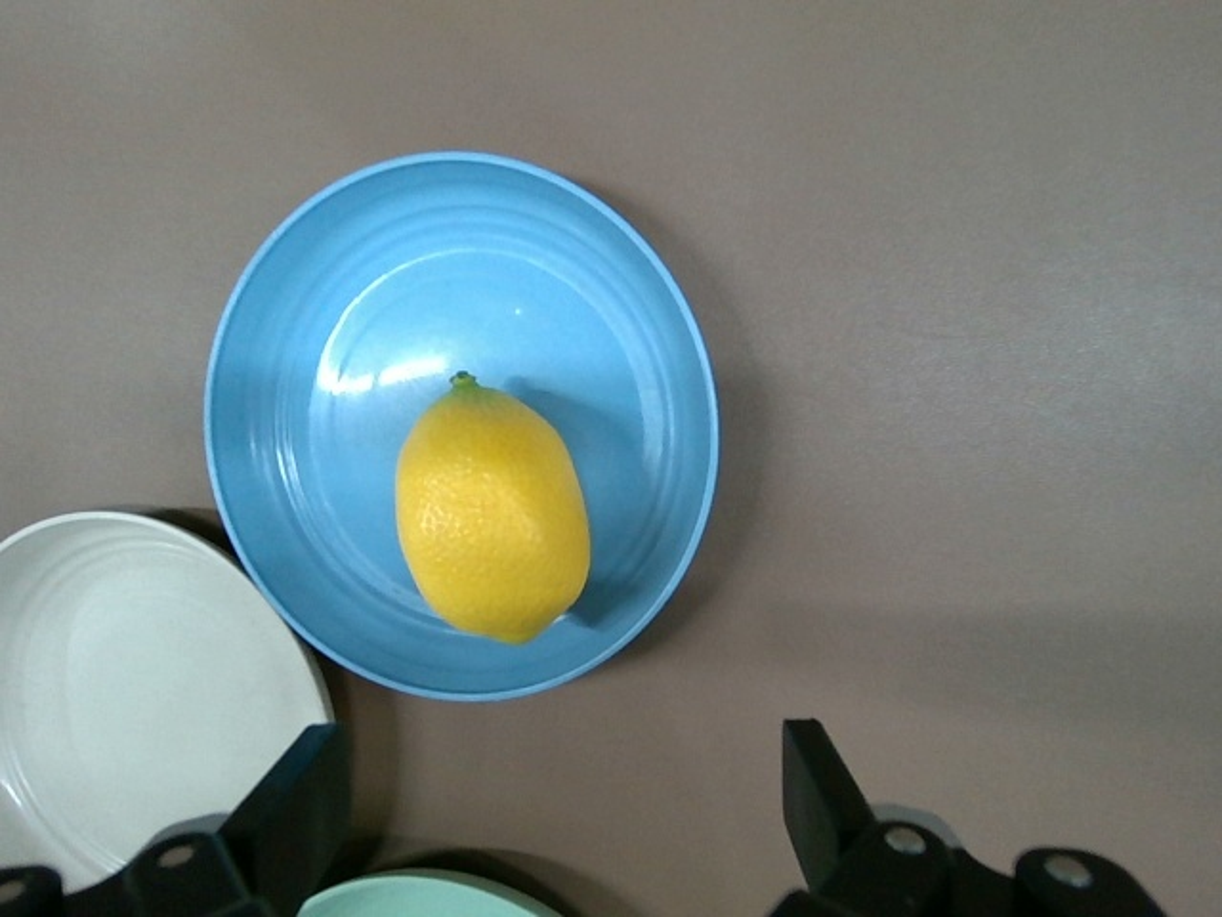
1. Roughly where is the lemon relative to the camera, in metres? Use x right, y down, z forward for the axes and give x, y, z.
(-0.038, 0.014, 0.225)
